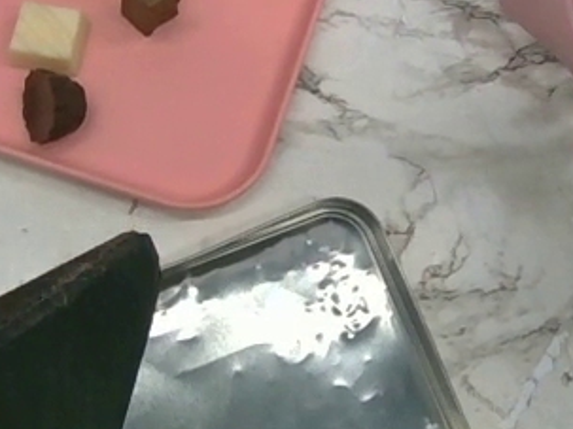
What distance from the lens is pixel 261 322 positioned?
34.9 centimetres

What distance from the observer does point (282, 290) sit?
1.157 feet

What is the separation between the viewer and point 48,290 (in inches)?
4.72

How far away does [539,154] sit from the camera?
38.8 cm

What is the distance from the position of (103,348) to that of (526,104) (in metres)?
0.307

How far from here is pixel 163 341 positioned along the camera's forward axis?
34.3cm

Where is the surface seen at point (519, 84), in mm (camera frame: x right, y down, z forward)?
(116, -65, 394)

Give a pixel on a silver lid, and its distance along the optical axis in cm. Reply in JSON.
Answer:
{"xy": [292, 422], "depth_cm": 34.2}

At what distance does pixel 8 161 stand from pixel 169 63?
0.076m

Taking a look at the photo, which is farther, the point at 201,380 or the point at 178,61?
the point at 178,61

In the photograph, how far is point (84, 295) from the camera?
4.91 inches

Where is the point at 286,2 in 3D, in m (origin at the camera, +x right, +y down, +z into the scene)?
(0.001, -0.099, 0.382)

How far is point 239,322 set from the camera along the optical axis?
348 millimetres

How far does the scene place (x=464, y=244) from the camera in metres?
0.372

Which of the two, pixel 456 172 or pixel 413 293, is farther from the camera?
pixel 456 172

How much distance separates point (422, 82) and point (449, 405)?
0.491ft

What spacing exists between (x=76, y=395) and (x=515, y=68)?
0.322 meters
